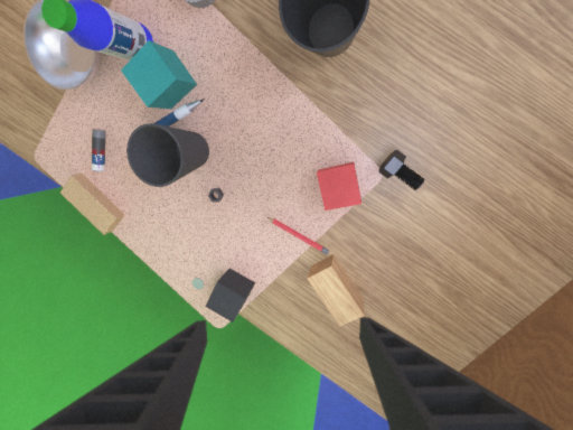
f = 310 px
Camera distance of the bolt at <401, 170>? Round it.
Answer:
40 centimeters
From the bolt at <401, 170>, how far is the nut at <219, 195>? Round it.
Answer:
26 centimeters
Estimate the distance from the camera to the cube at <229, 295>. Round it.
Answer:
47 centimeters
